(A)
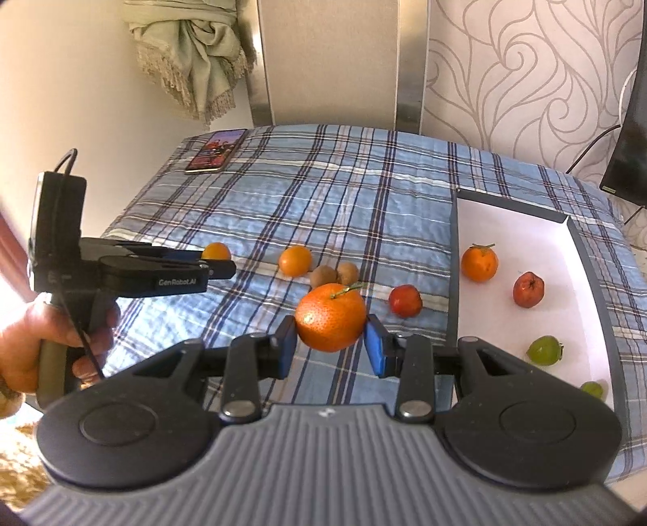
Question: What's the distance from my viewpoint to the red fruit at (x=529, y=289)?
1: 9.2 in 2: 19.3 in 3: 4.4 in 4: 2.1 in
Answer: 1

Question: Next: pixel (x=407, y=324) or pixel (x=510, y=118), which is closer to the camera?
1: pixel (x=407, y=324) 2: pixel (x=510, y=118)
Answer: 1

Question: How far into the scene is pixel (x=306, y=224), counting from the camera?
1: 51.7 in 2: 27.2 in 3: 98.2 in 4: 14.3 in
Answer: 4

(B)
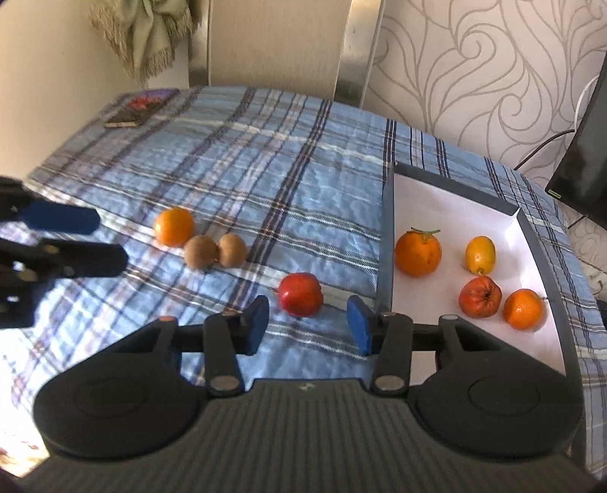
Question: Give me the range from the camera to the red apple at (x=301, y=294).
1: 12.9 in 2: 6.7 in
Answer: 2

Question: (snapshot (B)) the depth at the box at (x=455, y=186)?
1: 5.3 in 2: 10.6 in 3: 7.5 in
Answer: 2

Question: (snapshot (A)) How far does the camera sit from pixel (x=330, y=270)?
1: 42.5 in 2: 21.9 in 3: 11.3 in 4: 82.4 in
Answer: 3

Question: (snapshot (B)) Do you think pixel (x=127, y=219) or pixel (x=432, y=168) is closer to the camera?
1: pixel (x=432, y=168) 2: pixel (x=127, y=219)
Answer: 2

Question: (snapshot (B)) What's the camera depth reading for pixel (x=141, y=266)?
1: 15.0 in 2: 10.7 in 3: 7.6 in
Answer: 3

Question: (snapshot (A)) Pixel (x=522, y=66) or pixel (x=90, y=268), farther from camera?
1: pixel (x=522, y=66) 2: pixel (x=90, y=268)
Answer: 1

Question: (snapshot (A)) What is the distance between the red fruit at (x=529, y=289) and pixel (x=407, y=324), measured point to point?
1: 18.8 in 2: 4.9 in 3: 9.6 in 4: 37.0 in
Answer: 2

